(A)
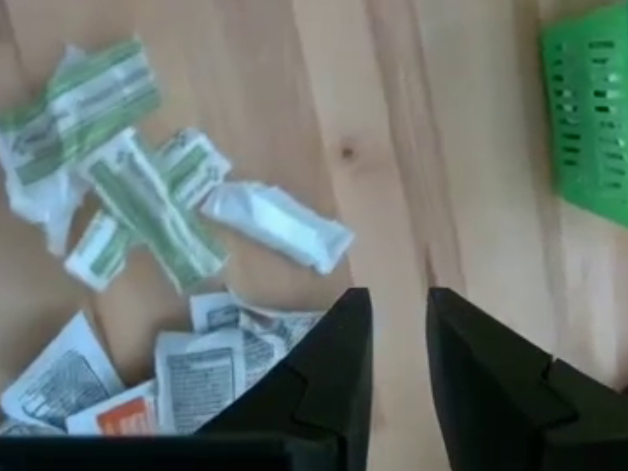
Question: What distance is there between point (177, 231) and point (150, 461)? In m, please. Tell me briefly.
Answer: approx 0.157 m

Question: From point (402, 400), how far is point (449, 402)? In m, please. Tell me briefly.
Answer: 0.176 m

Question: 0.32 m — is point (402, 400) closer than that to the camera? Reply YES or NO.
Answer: YES

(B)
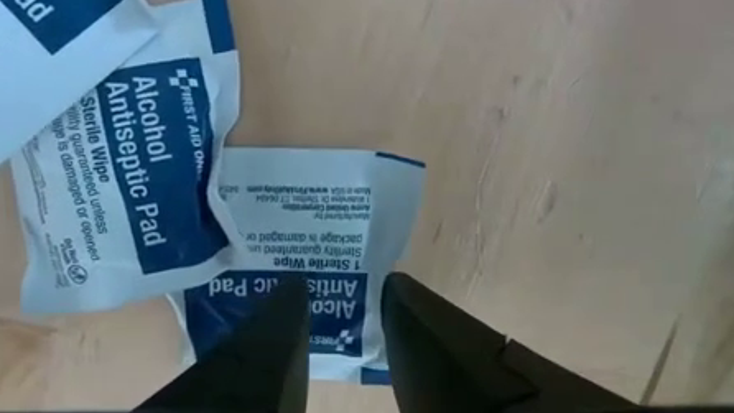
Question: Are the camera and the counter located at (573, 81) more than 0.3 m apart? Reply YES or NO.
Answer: NO

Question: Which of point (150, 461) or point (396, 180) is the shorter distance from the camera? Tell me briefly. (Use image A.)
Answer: Point (150, 461), it seems.

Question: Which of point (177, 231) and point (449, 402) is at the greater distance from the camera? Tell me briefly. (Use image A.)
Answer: Point (177, 231).

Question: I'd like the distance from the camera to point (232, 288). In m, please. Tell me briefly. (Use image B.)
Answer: Depth: 0.102 m.

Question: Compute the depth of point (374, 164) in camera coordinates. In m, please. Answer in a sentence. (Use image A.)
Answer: It's roughly 0.228 m from the lens.

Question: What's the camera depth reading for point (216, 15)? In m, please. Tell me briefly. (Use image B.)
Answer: Estimated at 0.089 m.

